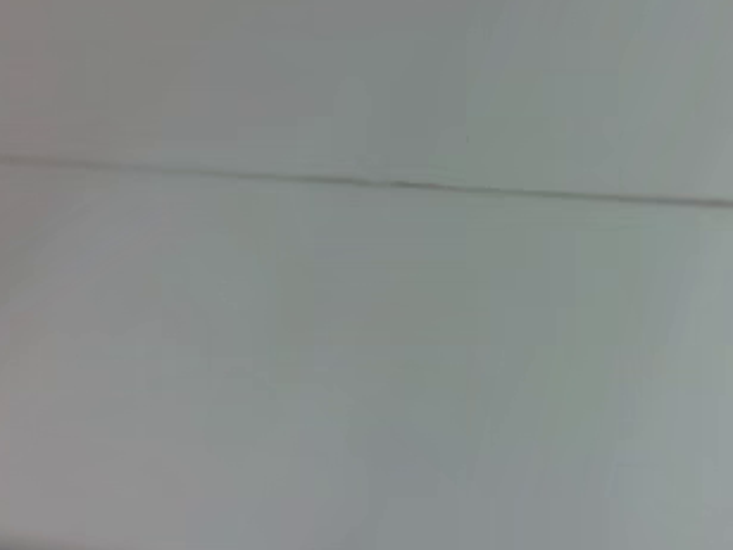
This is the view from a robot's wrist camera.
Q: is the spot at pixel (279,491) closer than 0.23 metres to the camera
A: nope
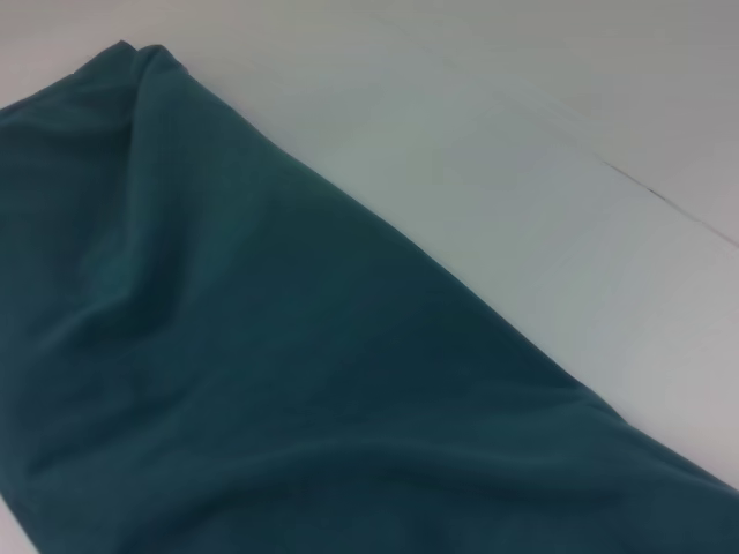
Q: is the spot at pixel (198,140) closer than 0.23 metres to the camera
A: nope
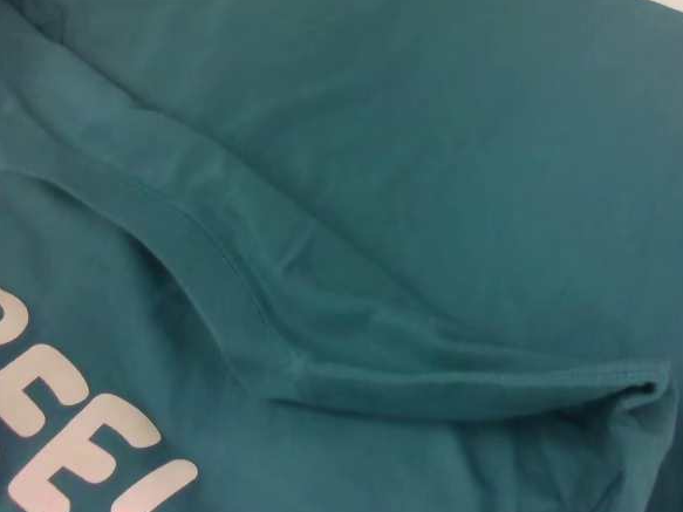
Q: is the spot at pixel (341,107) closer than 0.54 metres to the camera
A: yep
